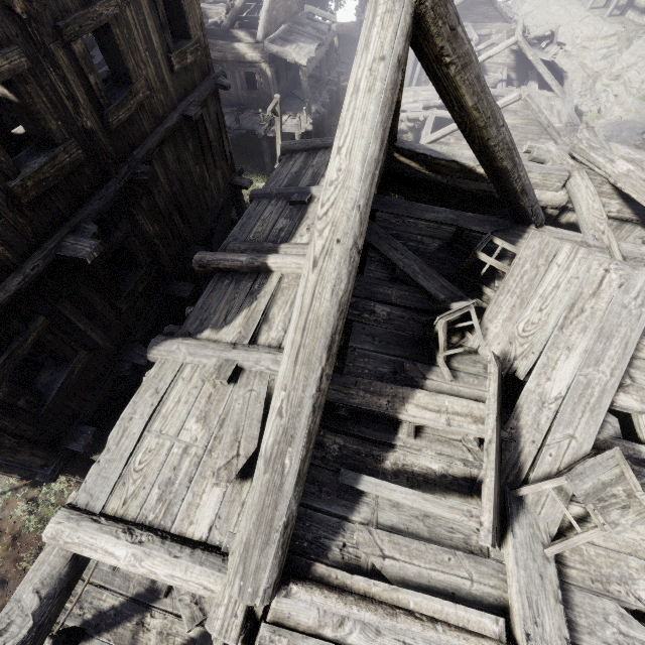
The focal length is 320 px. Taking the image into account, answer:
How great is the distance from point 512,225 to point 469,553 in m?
5.10

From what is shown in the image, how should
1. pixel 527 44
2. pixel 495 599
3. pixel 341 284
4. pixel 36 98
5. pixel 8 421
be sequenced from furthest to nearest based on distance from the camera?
1. pixel 527 44
2. pixel 8 421
3. pixel 36 98
4. pixel 495 599
5. pixel 341 284

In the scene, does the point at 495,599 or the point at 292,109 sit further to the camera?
the point at 292,109

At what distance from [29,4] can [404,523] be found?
7708mm

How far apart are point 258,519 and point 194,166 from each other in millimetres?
8538

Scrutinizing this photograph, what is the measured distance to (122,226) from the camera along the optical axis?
635cm

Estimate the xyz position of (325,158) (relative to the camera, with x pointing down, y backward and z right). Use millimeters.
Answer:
(-3888, -7656, 60)

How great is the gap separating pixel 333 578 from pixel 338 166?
12.0ft

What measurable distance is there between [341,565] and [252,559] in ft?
3.15

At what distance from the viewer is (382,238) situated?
518cm

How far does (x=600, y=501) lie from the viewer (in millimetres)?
2904

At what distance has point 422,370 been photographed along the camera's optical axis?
4.03m

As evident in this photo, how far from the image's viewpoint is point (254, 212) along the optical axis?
6.70 metres

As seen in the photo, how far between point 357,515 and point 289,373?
1807 mm

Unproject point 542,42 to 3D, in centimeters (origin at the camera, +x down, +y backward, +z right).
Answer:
(-1938, -2234, 1526)

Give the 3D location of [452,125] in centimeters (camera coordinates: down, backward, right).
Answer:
(-1115, -1825, 733)

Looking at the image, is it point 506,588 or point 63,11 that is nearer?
point 506,588

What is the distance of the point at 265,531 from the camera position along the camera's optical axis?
2627 millimetres

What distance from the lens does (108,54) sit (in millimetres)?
5637

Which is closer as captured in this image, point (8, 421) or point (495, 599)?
point (495, 599)

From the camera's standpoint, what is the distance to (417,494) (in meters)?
3.08

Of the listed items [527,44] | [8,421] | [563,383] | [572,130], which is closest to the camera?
[563,383]

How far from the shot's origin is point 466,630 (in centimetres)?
272
